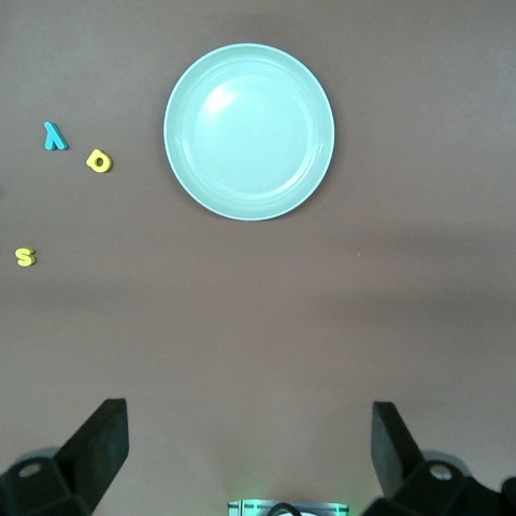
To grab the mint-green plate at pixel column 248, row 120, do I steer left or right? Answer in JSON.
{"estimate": "left"}
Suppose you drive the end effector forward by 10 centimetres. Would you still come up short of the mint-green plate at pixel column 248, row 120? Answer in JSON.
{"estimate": true}
